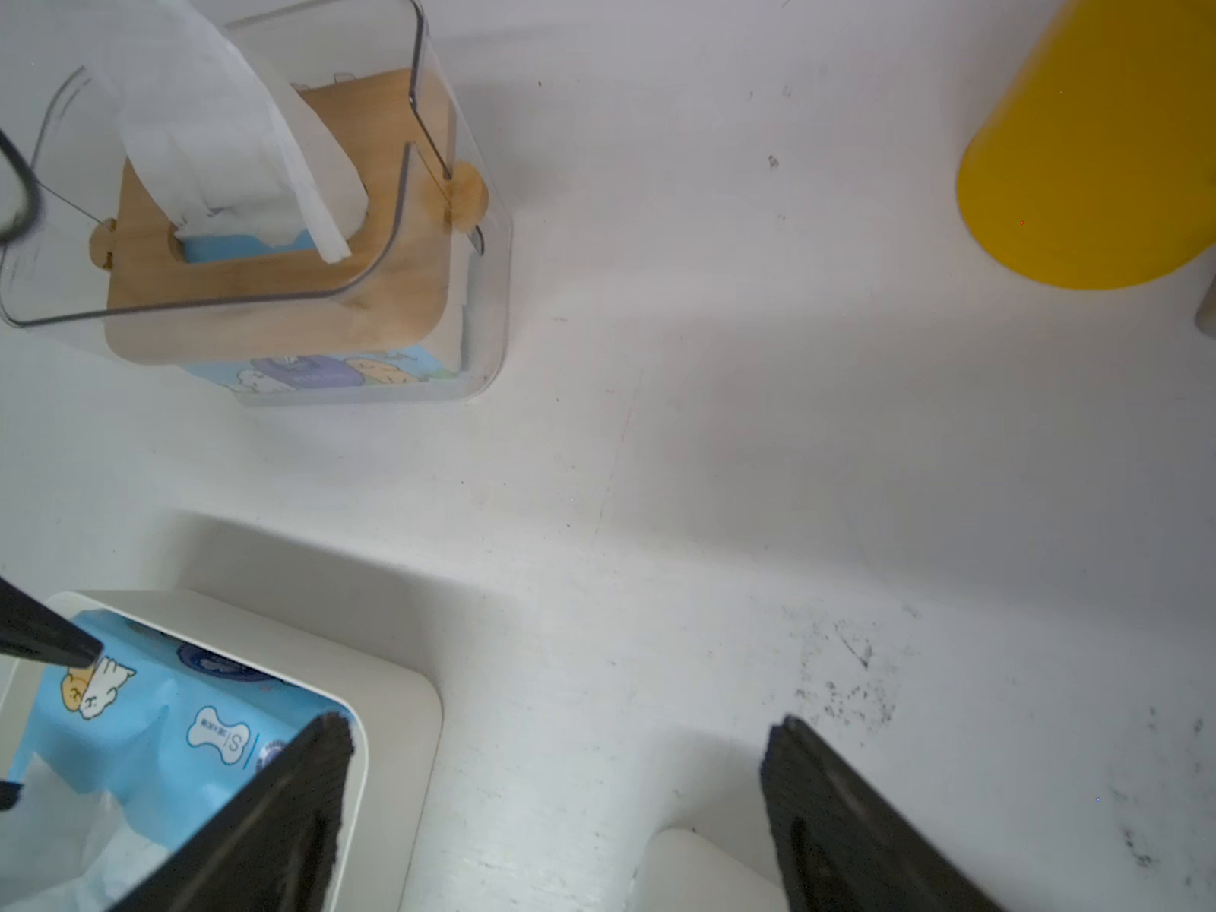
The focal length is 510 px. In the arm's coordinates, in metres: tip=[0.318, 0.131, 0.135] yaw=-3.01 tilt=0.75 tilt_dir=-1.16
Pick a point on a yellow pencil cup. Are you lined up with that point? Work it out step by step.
Yellow pencil cup: pixel (1108, 150)
Where the gripper would land if it went straight down: (624, 659)
Error right in the picture ≈ 0.168 m
Error up in the picture ≈ 0.158 m
Picture right, in the arm's axes = (cos(yaw), sin(yaw)) = (cos(-3.01), sin(-3.01)) = (-0.991, -0.131)
Picture up, in the arm's axes = (-sin(yaw), cos(yaw)) = (0.131, -0.991)
Move = error right × picture right + error up × picture up = 0.168 × (-0.991, -0.131) + 0.158 × (0.131, -0.991) = (-0.146, -0.179) m
Target = tip + move = (0.318, 0.131) + (-0.146, -0.179) = (0.172, -0.048) m
Length of the move = √((-0.146)² + (-0.179)²) = 0.231 m
Lined up (within 0.02 m)? 0.231 ≥ 0.02, so no
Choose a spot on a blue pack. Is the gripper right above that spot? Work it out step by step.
Blue pack: pixel (144, 727)
Where the gripper would land if it went straight down: (624, 659)
Error right in the picture ≈ -0.168 m
Error up in the picture ≈ -0.021 m
Picture right, in the arm's axes = (cos(yaw), sin(yaw)) = (cos(-3.01), sin(-3.01)) = (-0.991, -0.131)
Picture up, in the arm's axes = (-sin(yaw), cos(yaw)) = (0.131, -0.991)
Move = error right × picture right + error up × picture up = -0.168 × (-0.991, -0.131) + (-0.021) × (0.131, -0.991) = (0.164, 0.043) m
Target = tip + move = (0.318, 0.131) + (0.164, 0.043) = (0.482, 0.174) m
Length of the move = √(0.164² + 0.043²) = 0.170 m
Lined up (within 0.02 m)? 0.170 ≥ 0.02, so no
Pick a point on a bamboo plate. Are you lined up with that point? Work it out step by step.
Bamboo plate: pixel (278, 236)
Where the gripper would land if it went straight down: (624, 659)
Error right in the picture ≈ -0.142 m
Error up in the picture ≈ 0.169 m
Picture right, in the arm's axes = (cos(yaw), sin(yaw)) = (cos(-3.01), sin(-3.01)) = (-0.991, -0.131)
Picture up, in the arm's axes = (-sin(yaw), cos(yaw)) = (0.131, -0.991)
Move = error right × picture right + error up × picture up = -0.142 × (-0.991, -0.131) + 0.169 × (0.131, -0.991) = (0.163, -0.149) m
Target = tip + move = (0.318, 0.131) + (0.163, -0.149) = (0.481, -0.018) m
Length of the move = √(0.163² + (-0.149)²) = 0.221 m
Lined up (within 0.02 m)? 0.221 ≥ 0.02, so no
